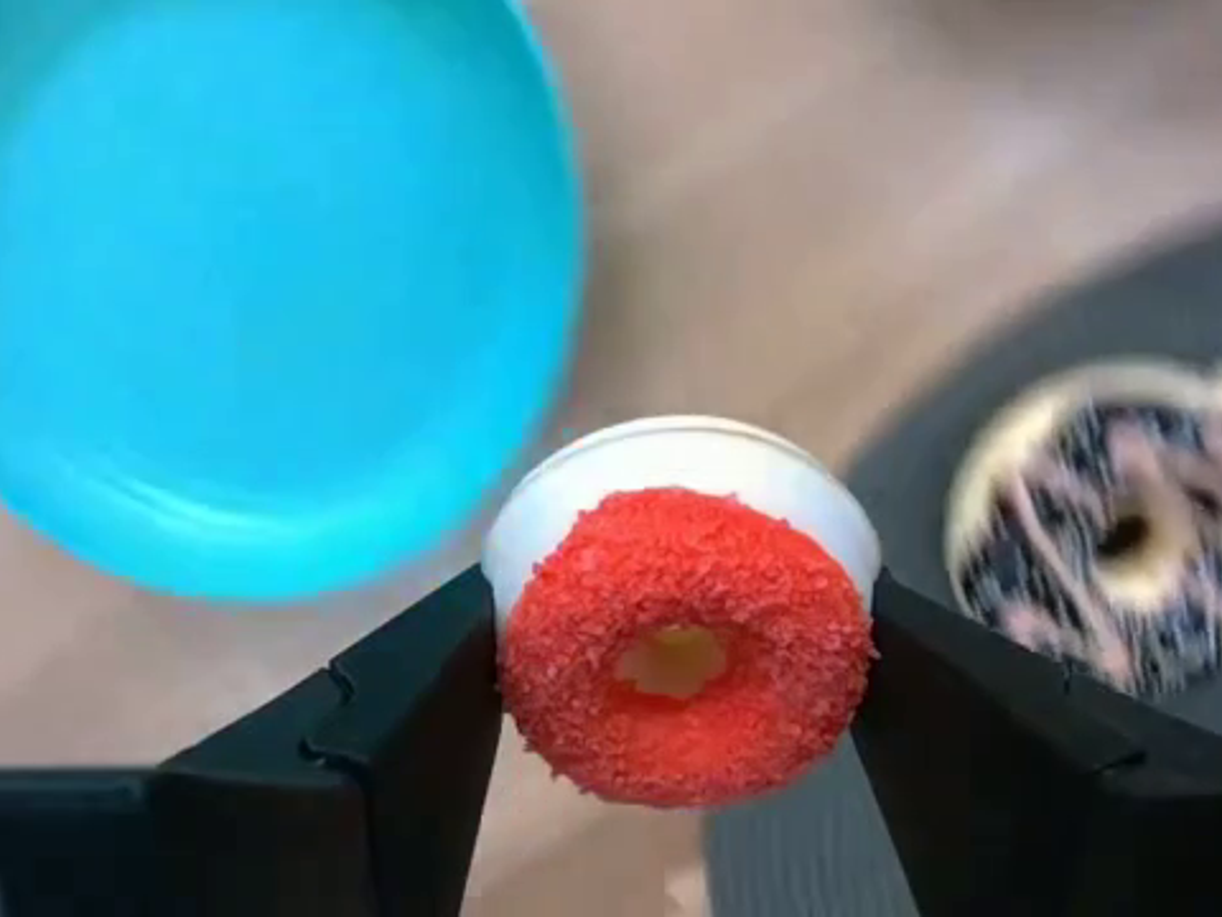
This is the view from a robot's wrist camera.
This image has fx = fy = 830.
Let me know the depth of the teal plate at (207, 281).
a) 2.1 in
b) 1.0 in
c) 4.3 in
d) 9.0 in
d

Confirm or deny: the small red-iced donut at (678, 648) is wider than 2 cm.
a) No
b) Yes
b

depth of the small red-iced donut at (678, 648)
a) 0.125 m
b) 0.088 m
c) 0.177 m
b

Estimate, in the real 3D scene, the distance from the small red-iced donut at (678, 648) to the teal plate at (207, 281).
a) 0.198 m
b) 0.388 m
a

